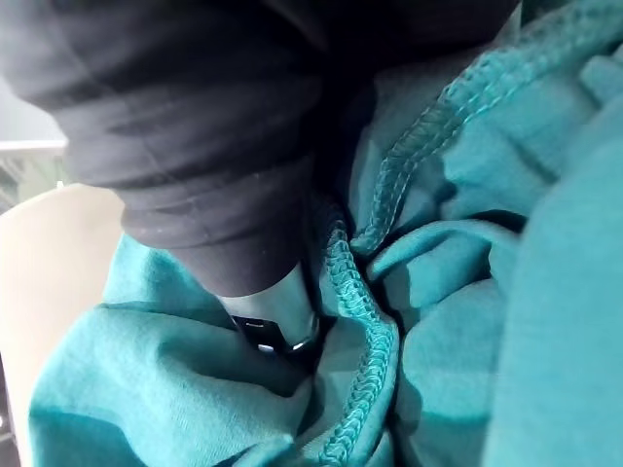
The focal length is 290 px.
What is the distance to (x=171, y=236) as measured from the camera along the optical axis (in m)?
0.074

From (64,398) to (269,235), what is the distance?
0.264 feet

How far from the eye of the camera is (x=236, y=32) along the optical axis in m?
0.041

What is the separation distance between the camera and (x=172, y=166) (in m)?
0.068

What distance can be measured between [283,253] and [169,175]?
1.27 inches

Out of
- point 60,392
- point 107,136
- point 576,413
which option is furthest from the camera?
point 60,392

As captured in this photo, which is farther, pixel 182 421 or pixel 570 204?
pixel 182 421

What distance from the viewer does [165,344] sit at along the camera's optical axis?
8.2 cm

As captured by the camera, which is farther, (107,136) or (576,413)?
(107,136)

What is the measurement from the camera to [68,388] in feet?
0.284

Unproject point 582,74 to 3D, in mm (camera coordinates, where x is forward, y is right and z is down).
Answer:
(43, 42, -25)

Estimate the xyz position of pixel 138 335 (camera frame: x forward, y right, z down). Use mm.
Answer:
(84, -47, 26)

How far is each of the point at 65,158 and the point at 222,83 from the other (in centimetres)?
4.2

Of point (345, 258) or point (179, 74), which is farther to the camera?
point (345, 258)

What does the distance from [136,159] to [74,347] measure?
0.063 meters

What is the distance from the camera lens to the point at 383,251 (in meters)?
0.082

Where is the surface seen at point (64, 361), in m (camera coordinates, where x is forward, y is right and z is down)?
(0.088, -0.071, 0.035)

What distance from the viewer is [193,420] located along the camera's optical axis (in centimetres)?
7.1

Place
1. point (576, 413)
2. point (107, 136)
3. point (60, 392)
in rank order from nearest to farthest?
point (576, 413) < point (107, 136) < point (60, 392)

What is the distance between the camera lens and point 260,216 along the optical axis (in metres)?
0.070

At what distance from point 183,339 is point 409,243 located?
0.068 meters

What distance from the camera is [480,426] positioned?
6.1 centimetres

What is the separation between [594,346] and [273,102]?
0.075m
